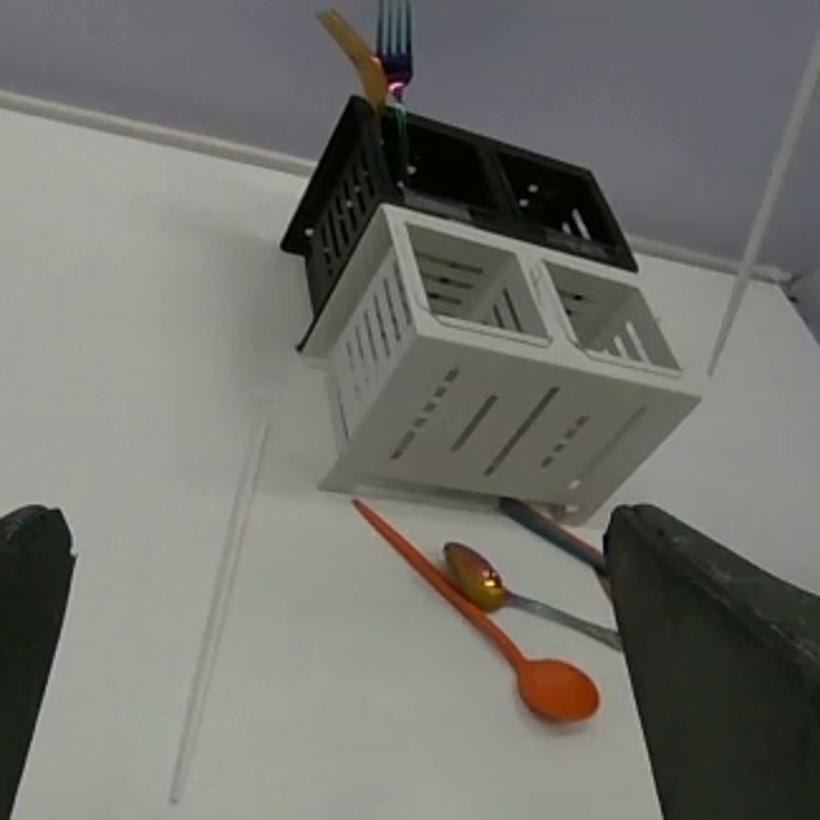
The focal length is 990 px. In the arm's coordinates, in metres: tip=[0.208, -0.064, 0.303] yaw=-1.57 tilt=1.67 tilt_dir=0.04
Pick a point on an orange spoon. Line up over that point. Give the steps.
Orange spoon: pixel (561, 695)
Going straight down, the gripper lands: below the picture
Error right in the picture ≈ 0.244 m
Error up in the picture ≈ 0.175 m
Picture right, in the arm's axes = (cos(yaw), sin(yaw)) = (cos(-1.57), sin(-1.57)) = (0.001, -1.000)
Picture up, in the arm's axes = (-sin(yaw), cos(yaw)) = (1.000, 0.001)
Move = error right · picture right + error up · picture up = 0.244 · (0.001, -1.000) + 0.175 · (1.000, 0.001) = (0.175, -0.244) m
New position = tip + move = (0.208, -0.064) + (0.175, -0.244) = (0.383, -0.308) m
Length of the move = √(0.175² + (-0.244)²) = 0.300 m
Lined up before the move (within 0.02 m)? 0.300 ≥ 0.02, so no
